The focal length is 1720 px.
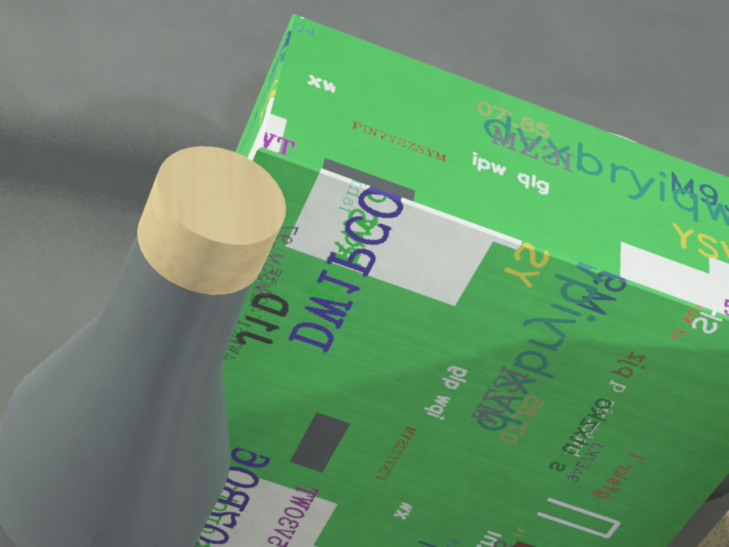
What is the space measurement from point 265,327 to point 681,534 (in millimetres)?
272

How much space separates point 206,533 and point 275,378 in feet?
0.263

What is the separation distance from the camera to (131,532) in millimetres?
428

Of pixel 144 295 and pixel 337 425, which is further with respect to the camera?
pixel 337 425

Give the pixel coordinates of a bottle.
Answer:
(144, 374)

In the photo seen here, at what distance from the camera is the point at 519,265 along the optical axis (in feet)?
1.493

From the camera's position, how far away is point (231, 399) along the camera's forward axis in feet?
1.660

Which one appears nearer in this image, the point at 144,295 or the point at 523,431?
the point at 144,295

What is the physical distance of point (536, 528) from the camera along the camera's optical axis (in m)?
0.530

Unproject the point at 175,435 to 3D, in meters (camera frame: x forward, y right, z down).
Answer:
(0.418, -0.046, 0.039)

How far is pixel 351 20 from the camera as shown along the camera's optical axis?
2.755 feet

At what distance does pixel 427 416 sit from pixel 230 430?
0.199ft

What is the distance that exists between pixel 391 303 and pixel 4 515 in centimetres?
11.7

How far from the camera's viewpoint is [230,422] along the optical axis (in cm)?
51.3

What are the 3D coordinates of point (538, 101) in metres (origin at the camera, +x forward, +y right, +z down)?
(0.850, 0.086, -0.085)

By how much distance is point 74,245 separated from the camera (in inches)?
26.66

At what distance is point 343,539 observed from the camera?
545 millimetres

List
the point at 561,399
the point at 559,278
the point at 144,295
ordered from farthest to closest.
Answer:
the point at 561,399, the point at 559,278, the point at 144,295
